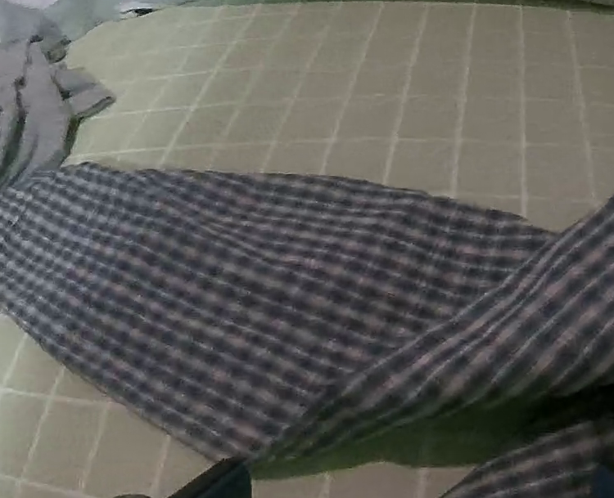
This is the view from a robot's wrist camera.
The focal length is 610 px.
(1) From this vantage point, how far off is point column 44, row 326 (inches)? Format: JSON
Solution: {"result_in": 13}
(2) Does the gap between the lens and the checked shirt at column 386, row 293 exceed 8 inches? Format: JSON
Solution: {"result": true}
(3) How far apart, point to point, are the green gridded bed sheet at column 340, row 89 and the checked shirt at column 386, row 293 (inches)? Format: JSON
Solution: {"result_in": 8}
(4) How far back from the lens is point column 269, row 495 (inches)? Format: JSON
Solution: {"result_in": 9}
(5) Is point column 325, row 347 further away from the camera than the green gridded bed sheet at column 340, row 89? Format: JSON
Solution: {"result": false}
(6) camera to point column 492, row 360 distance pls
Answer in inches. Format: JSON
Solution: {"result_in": 8}
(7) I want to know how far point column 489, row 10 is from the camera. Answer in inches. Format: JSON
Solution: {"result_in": 18}
